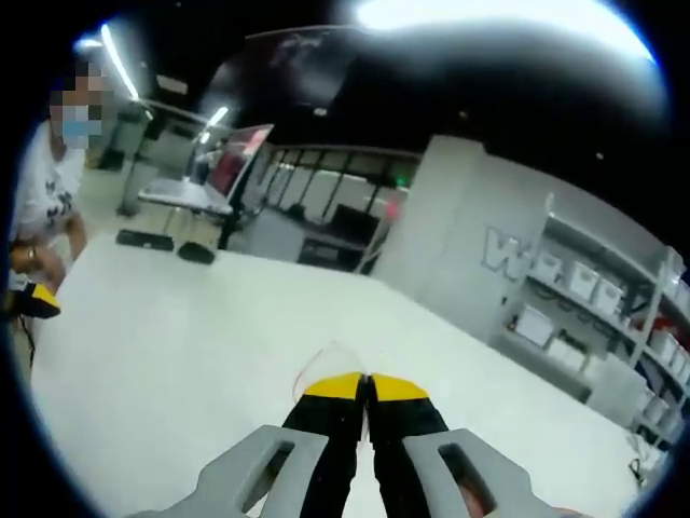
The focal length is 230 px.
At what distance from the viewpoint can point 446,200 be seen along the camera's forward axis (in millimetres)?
2531

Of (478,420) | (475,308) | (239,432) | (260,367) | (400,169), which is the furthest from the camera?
(400,169)

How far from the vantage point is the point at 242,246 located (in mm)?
2625

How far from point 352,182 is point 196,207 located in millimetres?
3715

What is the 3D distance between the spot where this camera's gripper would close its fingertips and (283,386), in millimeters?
190

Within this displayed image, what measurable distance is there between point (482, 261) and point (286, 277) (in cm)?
218.2

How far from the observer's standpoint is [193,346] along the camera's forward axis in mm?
228

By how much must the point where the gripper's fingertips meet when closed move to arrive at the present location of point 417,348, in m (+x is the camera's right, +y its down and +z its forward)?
(0.141, 0.150, 0.419)

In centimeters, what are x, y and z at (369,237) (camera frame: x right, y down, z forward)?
(14.6, -38.9, 298.4)

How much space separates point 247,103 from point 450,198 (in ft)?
8.243

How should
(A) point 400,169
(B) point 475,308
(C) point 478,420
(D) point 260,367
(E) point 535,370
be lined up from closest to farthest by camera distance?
(D) point 260,367 → (C) point 478,420 → (E) point 535,370 → (B) point 475,308 → (A) point 400,169

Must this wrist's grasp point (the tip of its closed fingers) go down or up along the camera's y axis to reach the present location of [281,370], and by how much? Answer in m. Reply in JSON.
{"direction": "down", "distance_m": 0.086}

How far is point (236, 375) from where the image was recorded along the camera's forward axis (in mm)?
230

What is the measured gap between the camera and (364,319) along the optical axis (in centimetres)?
59.4

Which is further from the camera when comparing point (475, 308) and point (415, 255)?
point (415, 255)

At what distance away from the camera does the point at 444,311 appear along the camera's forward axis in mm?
2371

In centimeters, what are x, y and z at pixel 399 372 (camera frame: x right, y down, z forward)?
(7.9, 20.0, 39.9)

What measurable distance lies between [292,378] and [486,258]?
240.1 cm

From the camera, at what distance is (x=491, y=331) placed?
6.578ft

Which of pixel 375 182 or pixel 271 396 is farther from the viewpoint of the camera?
pixel 375 182

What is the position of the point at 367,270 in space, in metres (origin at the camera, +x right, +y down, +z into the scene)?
(0.117, 0.036, 2.969)

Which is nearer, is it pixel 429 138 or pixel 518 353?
pixel 518 353

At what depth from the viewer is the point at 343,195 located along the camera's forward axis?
395.0 cm

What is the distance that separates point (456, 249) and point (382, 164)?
2.042 metres

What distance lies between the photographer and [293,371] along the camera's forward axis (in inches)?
11.39

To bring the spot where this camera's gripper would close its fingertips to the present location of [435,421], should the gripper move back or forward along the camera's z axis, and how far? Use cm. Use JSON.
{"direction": "back", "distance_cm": 6.4}

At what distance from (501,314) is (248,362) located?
2374mm
